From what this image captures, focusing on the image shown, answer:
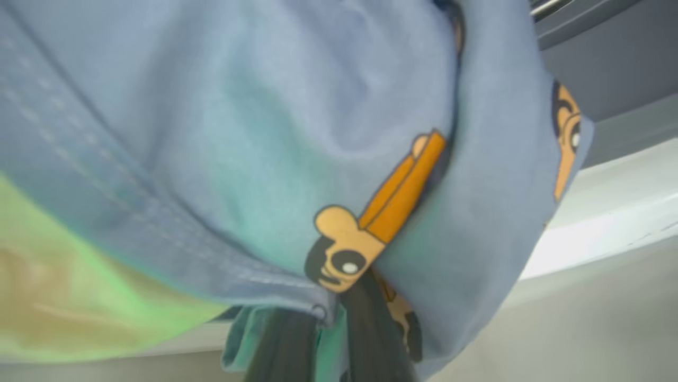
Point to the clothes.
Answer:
(264, 132)

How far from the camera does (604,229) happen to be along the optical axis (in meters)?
0.122
